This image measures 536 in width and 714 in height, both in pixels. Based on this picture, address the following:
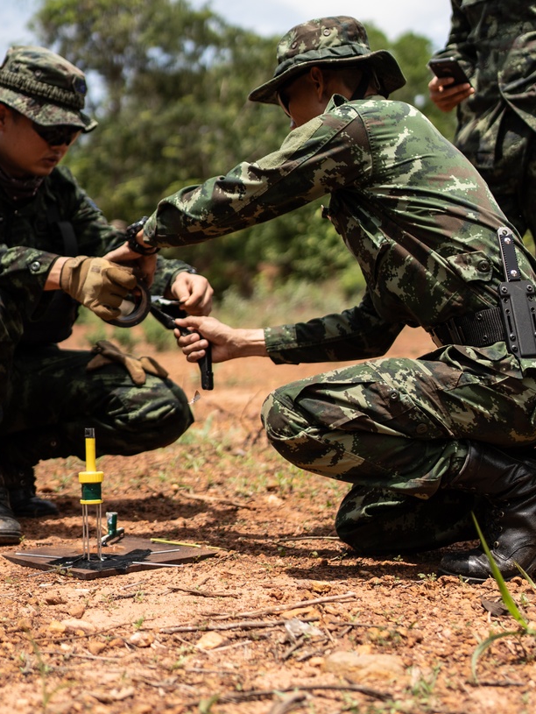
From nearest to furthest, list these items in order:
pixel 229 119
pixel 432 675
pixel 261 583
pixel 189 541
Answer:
pixel 432 675 < pixel 261 583 < pixel 189 541 < pixel 229 119

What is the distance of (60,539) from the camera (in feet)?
12.4

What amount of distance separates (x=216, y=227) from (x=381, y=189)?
0.51 metres

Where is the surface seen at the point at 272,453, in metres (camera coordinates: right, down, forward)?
(0.02, 0.47, 5.27)

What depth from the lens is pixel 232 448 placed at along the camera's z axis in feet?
17.6

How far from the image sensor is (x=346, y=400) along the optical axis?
3.06 metres

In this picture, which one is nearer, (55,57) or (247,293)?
(55,57)

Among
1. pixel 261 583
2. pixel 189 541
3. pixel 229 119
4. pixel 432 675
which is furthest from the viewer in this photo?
pixel 229 119

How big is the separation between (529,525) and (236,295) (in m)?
16.8

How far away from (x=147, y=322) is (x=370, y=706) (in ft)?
31.7

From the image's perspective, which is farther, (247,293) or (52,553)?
(247,293)

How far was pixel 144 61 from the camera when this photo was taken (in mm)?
21045

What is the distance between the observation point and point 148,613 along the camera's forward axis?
2.76 m

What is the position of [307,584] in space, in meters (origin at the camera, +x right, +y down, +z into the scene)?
(0.11, 0.62, 2.97)

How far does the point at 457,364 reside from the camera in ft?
9.90

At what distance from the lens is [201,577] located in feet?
10.2

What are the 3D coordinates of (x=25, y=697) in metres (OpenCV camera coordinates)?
(-0.49, 0.69, 2.19)

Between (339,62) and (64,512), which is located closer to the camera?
(339,62)

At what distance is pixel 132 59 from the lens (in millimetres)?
21048

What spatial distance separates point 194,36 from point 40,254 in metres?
18.5

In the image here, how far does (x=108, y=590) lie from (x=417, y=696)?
3.60 feet

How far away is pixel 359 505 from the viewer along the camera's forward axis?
3.36 m

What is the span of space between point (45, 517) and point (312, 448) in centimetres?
152
